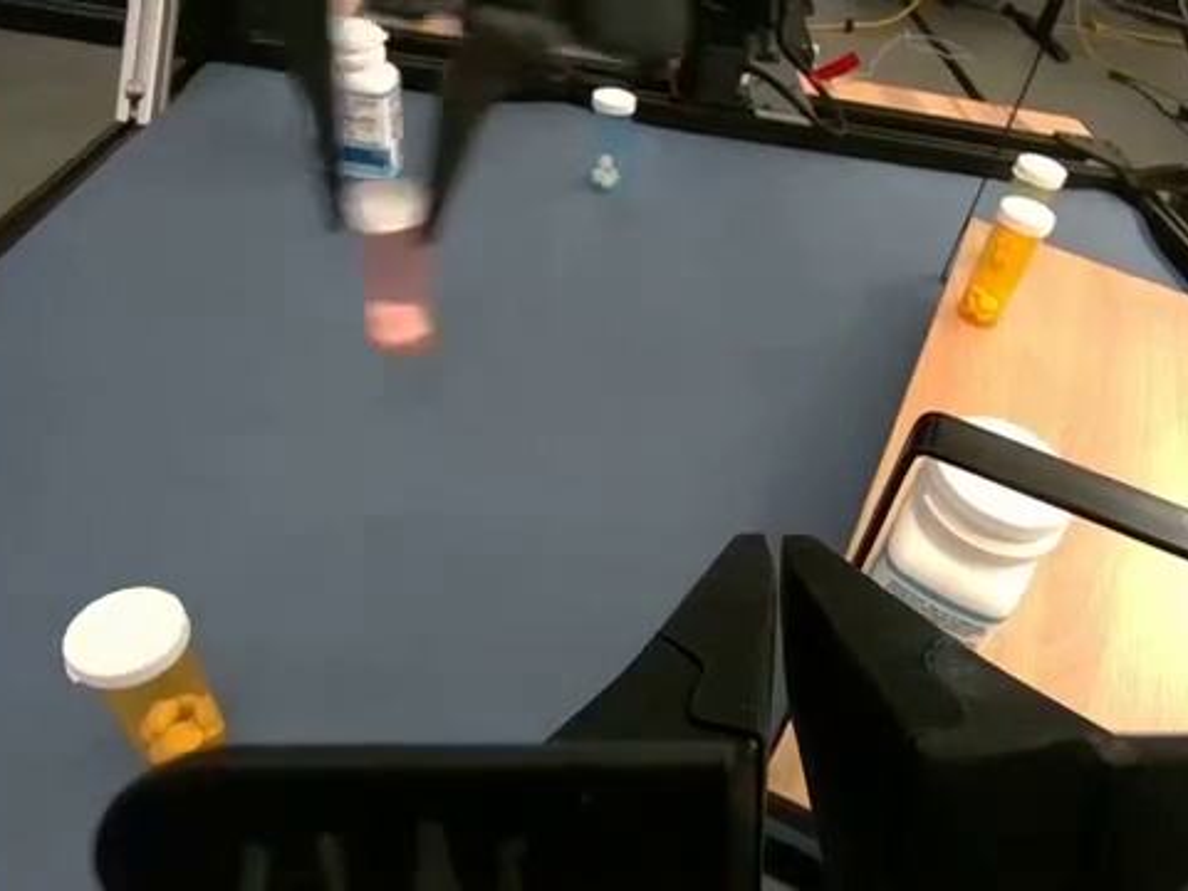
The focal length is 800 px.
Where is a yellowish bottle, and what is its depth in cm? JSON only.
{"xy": [1025, 221], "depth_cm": 37.2}
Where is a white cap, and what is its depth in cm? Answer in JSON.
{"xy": [129, 632], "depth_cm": 20.4}
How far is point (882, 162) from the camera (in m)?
0.642
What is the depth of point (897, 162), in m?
0.642
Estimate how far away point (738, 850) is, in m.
0.035
